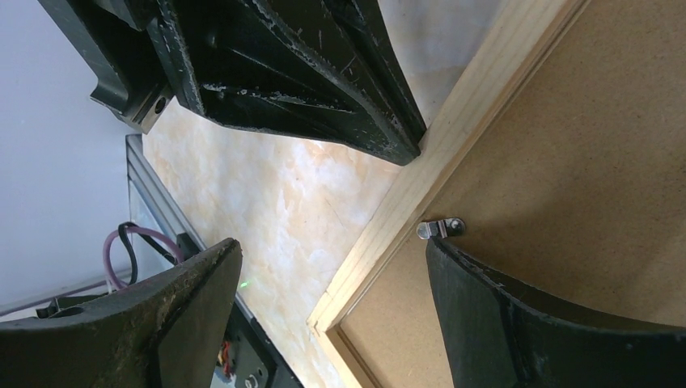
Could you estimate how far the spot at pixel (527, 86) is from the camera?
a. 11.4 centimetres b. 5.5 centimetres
a
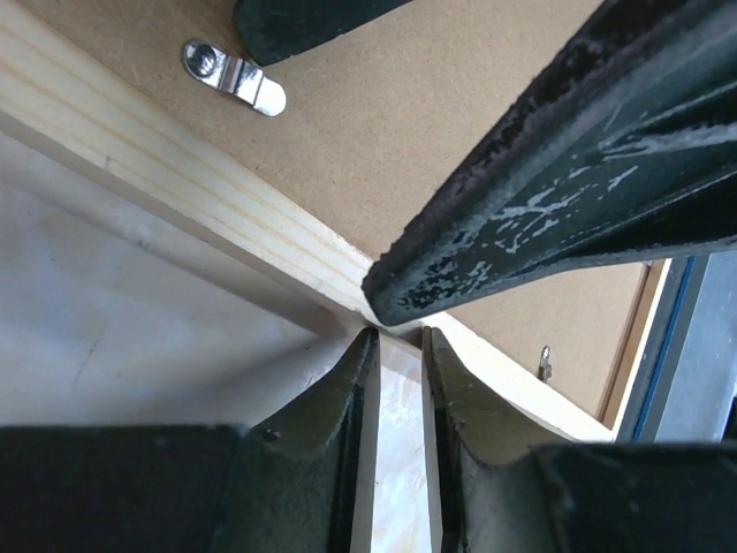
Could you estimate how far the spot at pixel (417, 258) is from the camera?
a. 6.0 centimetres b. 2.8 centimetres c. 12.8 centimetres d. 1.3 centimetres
a
